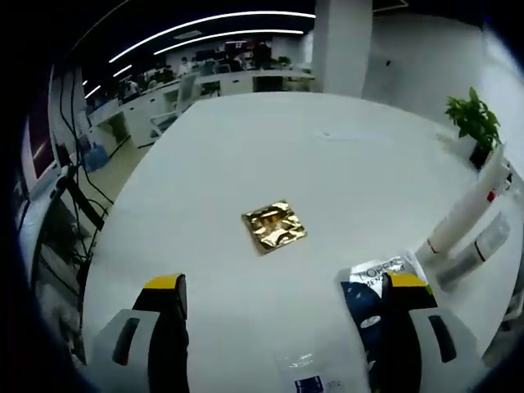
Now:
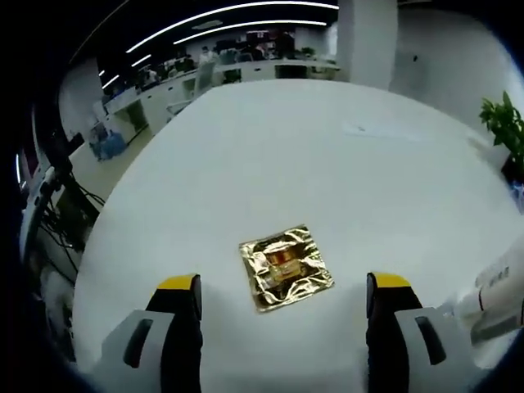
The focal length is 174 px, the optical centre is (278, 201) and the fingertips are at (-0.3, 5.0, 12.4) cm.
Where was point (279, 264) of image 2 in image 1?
[269, 224]
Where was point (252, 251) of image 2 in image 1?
[251, 218]
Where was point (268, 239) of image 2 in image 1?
[260, 210]
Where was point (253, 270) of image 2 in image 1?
[253, 229]
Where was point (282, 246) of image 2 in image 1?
[271, 213]
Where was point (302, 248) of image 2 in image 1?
[284, 213]
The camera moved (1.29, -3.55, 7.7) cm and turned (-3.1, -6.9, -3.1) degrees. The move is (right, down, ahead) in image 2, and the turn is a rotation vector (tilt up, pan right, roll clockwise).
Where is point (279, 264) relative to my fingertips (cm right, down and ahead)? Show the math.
Same point in image 1: (269, 224)
Lens distortion: too large to triangulate
Depth by eye ≈ 13.6 cm
Right of the camera ≈ 0.1 cm
Down from the camera ≈ 5.2 cm
From the fingertips = (right, down, depth) − fingertips = (0.1, 5.2, 13.6) − (-0.3, 5.0, 12.4) = (0.4, 0.2, 1.2) cm
Would the fingertips close on that exact spot? maybe
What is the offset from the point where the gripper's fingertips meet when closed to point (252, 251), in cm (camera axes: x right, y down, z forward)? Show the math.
Same point in image 1: (251, 218)
Lens distortion: small
Without the rotation = (251, 218) rotated by (3.1, 6.9, 3.1) degrees = (272, 207)
Parallax in y = 207 − 251 = -44 px
Pixels from centre = 207 − 201 = 6 px
Depth = (focal length × move down − pixels from centre × move ahead) ÷ parallax = (174 × (-3.55) − 6 × 7.7) ÷ (-44) = (-617.7 − 46.2) ÷ (-44) = -663.9 ÷ (-44) = 15.1 cm
Right of the camera ≈ -2.4 cm
Down from the camera ≈ 4.5 cm
From the fingertips = (right, down, depth) − fingertips = (-2.4, 4.5, 15.1) − (-0.3, 5.0, 12.4) = (-2.1, -0.5, 2.7) cm
Would the fingertips close on that exact spot? no
